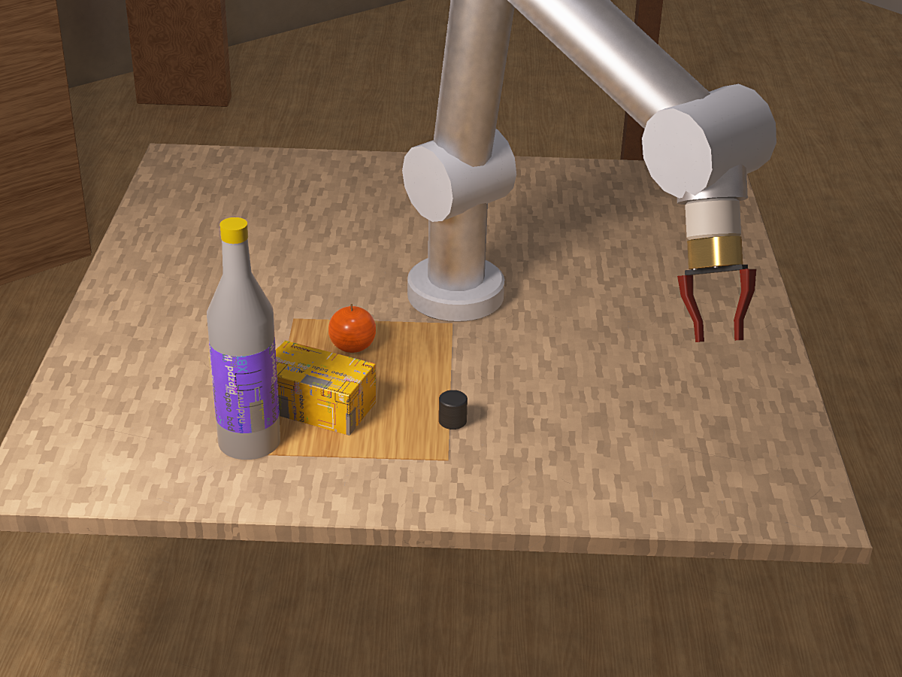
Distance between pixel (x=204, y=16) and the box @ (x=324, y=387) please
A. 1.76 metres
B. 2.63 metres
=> B.
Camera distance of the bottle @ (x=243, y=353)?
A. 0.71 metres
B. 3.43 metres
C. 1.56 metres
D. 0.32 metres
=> C.
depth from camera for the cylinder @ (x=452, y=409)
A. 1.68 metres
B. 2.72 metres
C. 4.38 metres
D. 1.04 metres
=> A.
